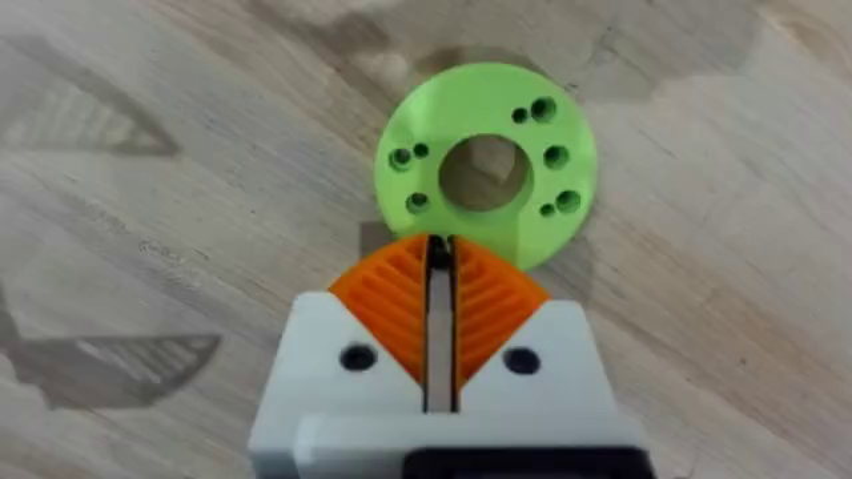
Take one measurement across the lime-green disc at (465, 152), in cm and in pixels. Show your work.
Real size ~ 8.8 cm
Edge pixels: (385, 131), (596, 188)
Size in pixels = sqrt((596 - 385)**2 + (188 - 131)**2) = 219 px
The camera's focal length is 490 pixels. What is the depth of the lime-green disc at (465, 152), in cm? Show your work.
Depth = focal length * real size / size in pixels = 490 * 8.8 / 219 = 19.7 cm
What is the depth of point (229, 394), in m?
0.258
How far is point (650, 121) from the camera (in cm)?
20.6
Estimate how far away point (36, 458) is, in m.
0.275
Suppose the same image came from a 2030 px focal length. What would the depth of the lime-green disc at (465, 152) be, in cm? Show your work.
Depth = focal length * real size / size in pixels = 2030 * 8.8 / 219 = 81.6 cm
